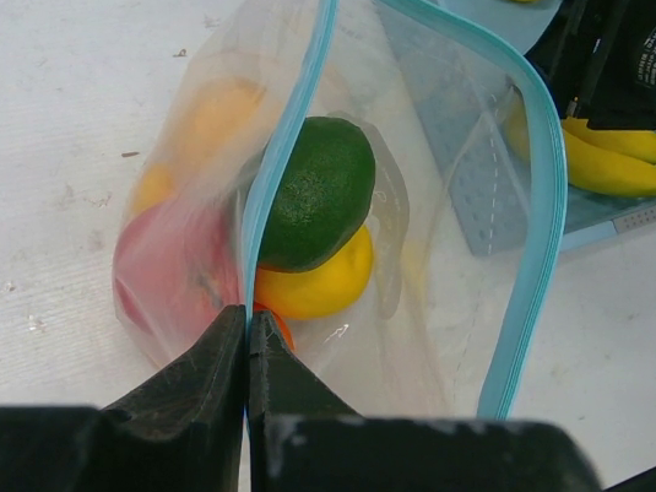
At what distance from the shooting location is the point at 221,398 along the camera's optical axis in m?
0.09

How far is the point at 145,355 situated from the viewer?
1.137ft

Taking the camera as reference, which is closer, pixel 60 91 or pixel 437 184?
pixel 60 91

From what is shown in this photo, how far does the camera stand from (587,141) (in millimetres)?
468

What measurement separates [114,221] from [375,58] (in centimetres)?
25.3

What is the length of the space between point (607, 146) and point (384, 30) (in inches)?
8.27

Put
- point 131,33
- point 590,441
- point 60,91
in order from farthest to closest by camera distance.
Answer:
point 590,441 → point 131,33 → point 60,91

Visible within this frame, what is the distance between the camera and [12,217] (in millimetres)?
339

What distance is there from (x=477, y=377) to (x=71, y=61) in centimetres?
38.6

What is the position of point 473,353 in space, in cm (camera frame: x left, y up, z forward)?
(-11.1, -8.3, 42.1)

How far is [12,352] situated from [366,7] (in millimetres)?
386

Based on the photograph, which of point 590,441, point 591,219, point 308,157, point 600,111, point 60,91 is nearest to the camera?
point 308,157

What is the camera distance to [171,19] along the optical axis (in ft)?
1.34

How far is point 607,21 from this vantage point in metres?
0.31

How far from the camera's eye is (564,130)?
18.45 inches

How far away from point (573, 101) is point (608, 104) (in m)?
0.02

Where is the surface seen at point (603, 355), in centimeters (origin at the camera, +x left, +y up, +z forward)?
(-22.8, -9.1, 46.5)

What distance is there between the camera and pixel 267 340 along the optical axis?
4.46 inches

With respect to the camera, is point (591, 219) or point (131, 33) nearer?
point (131, 33)

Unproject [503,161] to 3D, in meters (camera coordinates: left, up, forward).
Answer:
(-0.146, 0.071, 0.466)

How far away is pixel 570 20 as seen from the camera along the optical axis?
32.5 cm

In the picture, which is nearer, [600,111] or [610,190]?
[600,111]

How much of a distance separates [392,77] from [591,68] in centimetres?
16.8
